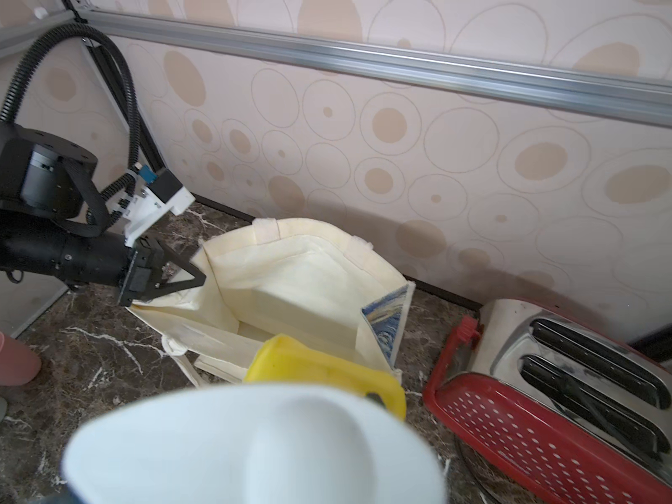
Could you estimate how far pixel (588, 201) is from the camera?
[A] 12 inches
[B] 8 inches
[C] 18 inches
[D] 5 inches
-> [C] 18 inches
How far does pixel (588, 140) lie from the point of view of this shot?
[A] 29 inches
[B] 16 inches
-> [B] 16 inches
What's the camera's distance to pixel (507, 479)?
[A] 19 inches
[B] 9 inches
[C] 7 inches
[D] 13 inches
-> [A] 19 inches
